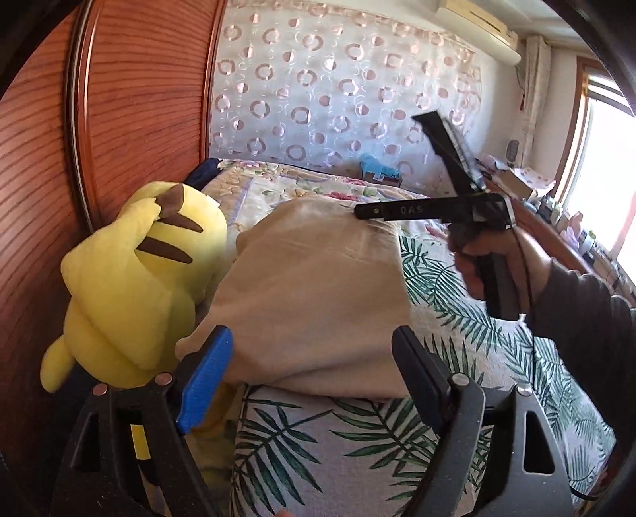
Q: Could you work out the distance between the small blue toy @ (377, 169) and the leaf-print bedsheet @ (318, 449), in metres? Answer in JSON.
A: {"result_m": 1.974}
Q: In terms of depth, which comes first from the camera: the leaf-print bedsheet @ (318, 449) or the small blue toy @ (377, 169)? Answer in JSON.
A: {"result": "leaf-print bedsheet"}
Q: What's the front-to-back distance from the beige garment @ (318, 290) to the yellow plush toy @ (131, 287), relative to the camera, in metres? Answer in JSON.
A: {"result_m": 0.039}
